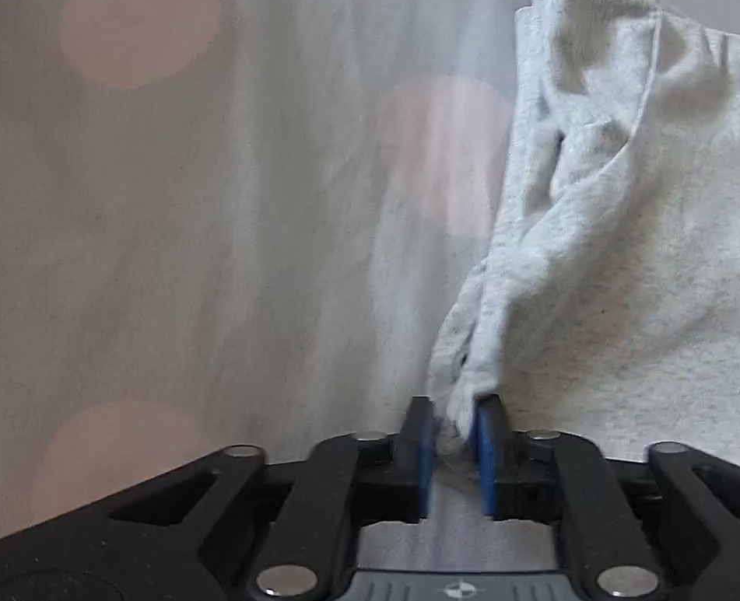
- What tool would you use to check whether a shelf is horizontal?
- A spirit level
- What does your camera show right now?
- Black gripper jaws with blue pads are at the edge of a pale grey garment lying on fabric with large pink dots.
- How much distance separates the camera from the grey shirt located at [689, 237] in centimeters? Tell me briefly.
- I'd say 18.3 cm.
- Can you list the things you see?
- A gripper, a light grey garment, polka-dot fabric
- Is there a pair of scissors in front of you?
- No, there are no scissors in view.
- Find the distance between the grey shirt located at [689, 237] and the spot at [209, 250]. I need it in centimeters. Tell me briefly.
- Approximately 16.4 cm.
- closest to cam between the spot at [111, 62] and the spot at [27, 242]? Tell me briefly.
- The spot at [27, 242], it seems.
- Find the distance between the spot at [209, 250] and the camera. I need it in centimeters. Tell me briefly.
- Approximately 17.6 cm.
